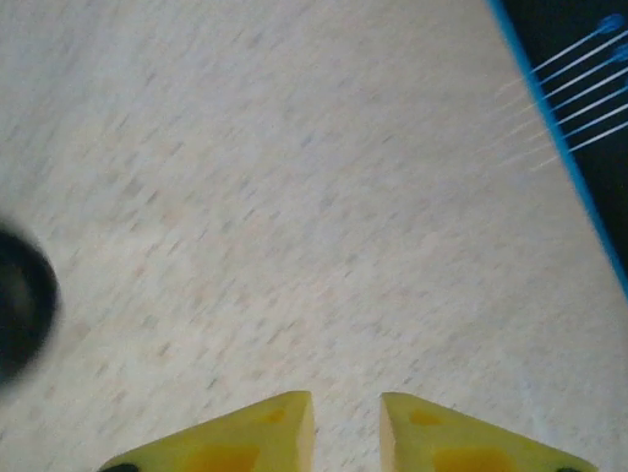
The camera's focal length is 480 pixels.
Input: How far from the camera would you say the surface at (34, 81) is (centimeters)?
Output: 17.7
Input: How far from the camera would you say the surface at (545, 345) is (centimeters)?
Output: 34.5
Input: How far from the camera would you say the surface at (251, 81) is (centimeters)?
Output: 24.8
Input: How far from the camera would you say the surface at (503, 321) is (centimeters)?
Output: 32.0
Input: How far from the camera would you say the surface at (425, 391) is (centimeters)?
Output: 24.7
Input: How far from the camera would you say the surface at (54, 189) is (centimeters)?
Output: 16.8
